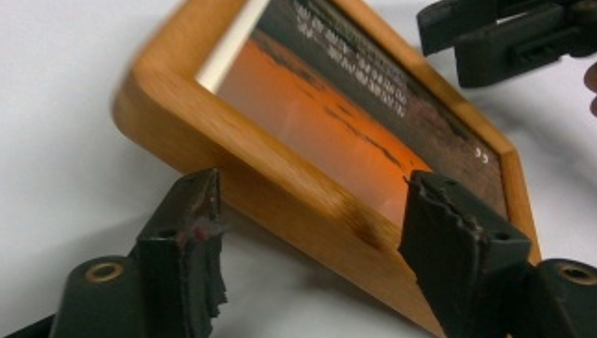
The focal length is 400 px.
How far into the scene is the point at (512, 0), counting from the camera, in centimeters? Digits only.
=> 20.9
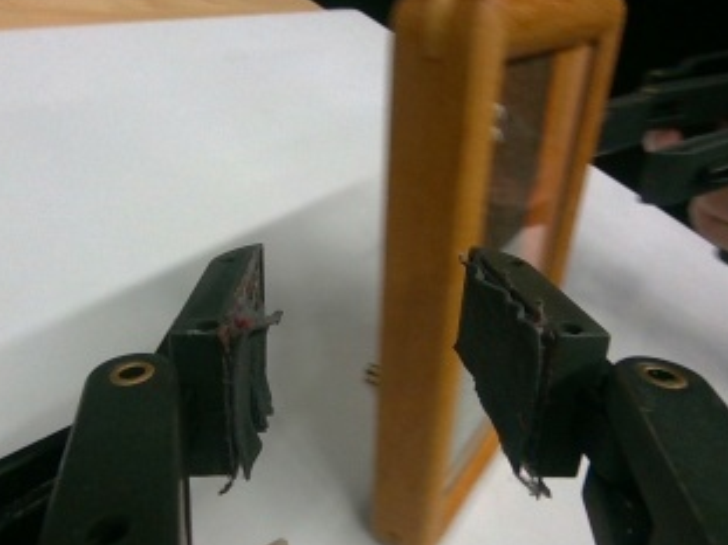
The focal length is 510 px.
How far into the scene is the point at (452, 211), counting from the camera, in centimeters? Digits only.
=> 11.4
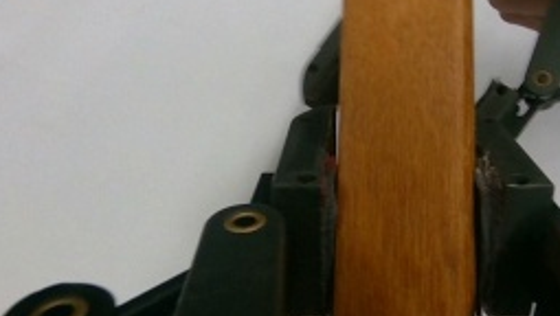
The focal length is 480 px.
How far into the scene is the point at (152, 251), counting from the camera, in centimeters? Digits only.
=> 27.4
